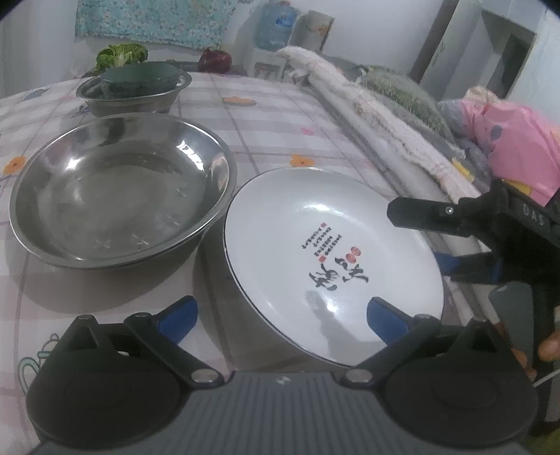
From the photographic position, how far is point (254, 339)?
0.502ft

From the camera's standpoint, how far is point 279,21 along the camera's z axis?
4.472 ft

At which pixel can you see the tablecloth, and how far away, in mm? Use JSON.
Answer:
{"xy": [266, 119], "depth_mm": 372}

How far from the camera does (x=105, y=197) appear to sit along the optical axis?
18.3 centimetres

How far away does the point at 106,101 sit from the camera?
0.708ft

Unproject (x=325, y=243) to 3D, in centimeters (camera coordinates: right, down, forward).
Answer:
(3.5, 0.4, 21.1)

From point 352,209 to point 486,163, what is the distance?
1.836 ft

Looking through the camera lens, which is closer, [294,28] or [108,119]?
[108,119]

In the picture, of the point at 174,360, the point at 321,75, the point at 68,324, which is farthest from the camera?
the point at 321,75

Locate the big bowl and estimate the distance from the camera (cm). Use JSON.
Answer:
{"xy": [119, 196], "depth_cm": 18.9}

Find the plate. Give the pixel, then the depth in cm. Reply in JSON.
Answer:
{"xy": [333, 252], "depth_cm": 20.9}

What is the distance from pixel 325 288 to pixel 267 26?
197.0 centimetres

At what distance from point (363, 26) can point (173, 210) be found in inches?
92.99

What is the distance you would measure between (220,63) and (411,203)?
67.7cm

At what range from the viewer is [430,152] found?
1.209 ft

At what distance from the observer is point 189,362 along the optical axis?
65 mm

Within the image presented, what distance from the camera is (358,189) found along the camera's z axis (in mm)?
235

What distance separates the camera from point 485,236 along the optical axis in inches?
4.34

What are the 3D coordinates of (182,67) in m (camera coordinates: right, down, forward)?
(-0.317, -0.544, 0.656)

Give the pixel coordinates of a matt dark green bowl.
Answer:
[140,79]

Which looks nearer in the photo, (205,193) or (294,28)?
(205,193)
